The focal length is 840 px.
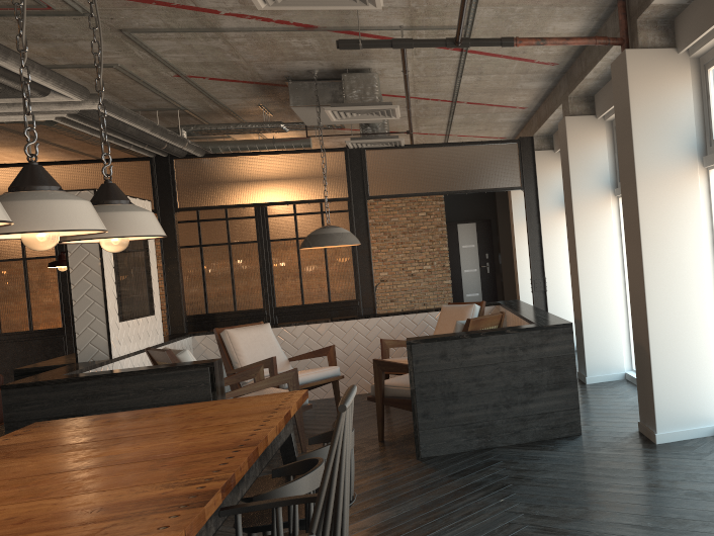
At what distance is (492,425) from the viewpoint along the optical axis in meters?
6.05

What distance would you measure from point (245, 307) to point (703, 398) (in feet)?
23.2

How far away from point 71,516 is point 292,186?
7.92 metres

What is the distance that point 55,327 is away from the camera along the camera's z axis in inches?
458

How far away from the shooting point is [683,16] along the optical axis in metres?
5.18

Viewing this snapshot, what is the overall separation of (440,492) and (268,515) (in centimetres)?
184

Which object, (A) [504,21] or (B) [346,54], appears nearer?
(A) [504,21]

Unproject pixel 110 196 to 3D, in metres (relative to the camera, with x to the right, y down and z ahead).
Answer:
(-0.89, -0.28, 3.80)

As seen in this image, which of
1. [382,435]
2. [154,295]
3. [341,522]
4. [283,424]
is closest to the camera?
[341,522]

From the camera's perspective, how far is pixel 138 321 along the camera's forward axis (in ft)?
26.5

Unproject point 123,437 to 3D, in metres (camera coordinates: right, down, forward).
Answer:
(-0.84, 0.65, 3.80)

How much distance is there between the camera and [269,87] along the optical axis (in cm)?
866

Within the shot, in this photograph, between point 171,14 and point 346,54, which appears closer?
point 171,14

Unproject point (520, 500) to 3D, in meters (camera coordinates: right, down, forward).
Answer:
(0.87, 1.29, 4.68)

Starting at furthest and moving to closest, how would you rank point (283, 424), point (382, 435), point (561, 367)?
point (382, 435)
point (561, 367)
point (283, 424)

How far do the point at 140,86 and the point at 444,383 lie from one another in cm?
418

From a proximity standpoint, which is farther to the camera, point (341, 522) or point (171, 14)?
point (171, 14)

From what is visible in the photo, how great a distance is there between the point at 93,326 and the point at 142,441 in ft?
12.9

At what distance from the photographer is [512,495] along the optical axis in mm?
4809

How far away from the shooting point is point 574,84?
306 inches

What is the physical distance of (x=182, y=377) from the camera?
6190mm

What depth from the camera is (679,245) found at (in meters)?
5.36

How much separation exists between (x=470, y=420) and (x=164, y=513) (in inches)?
151
